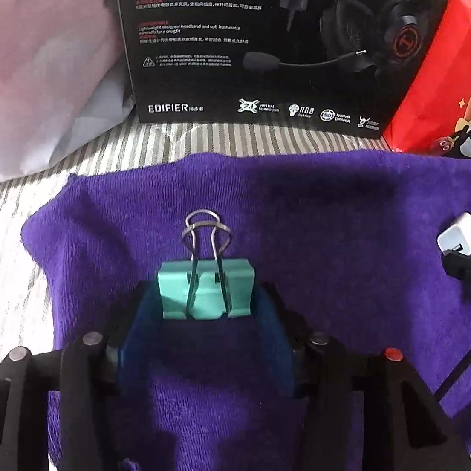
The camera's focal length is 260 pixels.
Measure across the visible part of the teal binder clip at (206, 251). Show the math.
Actual size ≈ 5.5 cm
Edges: (206, 209), (206, 319)
Apparent size = 319 - 209 = 110 px
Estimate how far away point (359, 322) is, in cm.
11.7
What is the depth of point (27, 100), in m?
0.106
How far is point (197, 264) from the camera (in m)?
0.114
